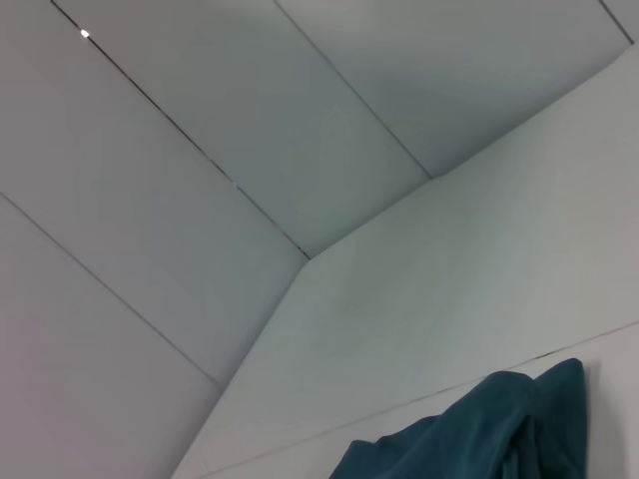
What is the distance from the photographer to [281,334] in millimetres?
1105

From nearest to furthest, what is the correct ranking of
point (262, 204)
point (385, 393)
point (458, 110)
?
point (385, 393), point (458, 110), point (262, 204)

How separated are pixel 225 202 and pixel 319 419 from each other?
0.688 m

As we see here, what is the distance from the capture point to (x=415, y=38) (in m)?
0.994

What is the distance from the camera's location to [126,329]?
104.9cm

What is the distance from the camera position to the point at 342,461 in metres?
0.601

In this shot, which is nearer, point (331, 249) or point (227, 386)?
point (227, 386)

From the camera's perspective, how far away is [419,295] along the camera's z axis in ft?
2.542

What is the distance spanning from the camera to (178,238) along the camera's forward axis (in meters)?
1.193

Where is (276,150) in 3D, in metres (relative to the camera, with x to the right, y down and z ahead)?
(-0.101, -0.186, 1.234)

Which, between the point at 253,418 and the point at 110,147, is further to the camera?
the point at 110,147

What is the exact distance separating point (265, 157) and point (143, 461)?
61.9 cm

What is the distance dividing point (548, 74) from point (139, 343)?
31.71 inches

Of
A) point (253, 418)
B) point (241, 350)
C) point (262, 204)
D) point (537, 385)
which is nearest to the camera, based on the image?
point (537, 385)

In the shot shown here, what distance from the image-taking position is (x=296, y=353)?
37.99 inches

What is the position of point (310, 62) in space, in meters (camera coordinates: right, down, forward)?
(-0.028, -0.323, 1.093)

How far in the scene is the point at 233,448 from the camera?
861mm

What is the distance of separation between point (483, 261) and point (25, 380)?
692 millimetres

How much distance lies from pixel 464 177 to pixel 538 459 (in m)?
0.661

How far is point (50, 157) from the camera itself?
1088 mm

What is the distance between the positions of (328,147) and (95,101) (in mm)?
466

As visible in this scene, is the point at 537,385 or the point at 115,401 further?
the point at 115,401

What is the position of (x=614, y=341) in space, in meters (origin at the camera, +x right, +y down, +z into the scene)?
(0.213, 0.074, 0.450)
